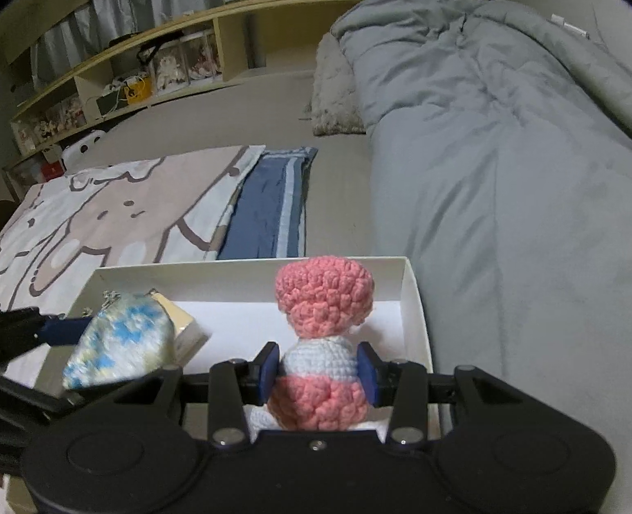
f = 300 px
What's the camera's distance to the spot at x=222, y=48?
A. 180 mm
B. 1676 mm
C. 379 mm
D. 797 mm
D

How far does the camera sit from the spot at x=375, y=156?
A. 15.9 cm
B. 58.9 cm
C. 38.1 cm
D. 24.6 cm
C

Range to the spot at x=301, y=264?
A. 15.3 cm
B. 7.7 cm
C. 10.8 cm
A

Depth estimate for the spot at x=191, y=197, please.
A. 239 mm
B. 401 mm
B

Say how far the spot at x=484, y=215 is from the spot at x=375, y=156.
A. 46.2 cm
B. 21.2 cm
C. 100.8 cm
B

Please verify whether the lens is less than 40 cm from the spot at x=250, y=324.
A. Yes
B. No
A

